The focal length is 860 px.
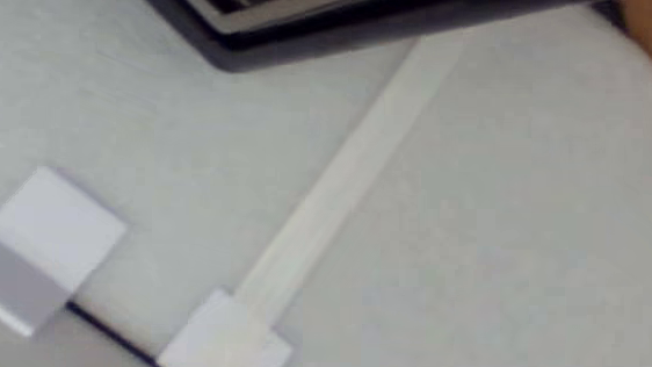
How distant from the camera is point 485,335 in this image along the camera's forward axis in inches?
26.90

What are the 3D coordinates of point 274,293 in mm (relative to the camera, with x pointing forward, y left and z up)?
(657, 40, -83)

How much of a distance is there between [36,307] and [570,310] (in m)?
0.411

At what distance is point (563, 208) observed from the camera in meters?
0.728

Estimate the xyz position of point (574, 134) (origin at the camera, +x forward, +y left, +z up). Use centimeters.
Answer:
(74.8, -21.9, 4.4)

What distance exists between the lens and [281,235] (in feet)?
2.196

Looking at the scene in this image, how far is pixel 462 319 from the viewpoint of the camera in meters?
0.682

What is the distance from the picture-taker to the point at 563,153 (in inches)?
29.15

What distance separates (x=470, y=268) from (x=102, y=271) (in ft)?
0.930

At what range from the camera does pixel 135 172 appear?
66.2cm

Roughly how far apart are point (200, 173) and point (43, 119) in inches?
4.64

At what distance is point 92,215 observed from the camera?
644mm

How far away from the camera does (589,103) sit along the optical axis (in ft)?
2.488

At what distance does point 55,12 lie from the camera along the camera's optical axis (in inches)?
26.61

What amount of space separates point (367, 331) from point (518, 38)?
0.972 ft

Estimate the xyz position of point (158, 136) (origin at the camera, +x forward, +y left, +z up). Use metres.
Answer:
(0.673, 0.128, 0.036)

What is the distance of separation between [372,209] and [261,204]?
89mm

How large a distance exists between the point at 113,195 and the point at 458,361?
293 mm
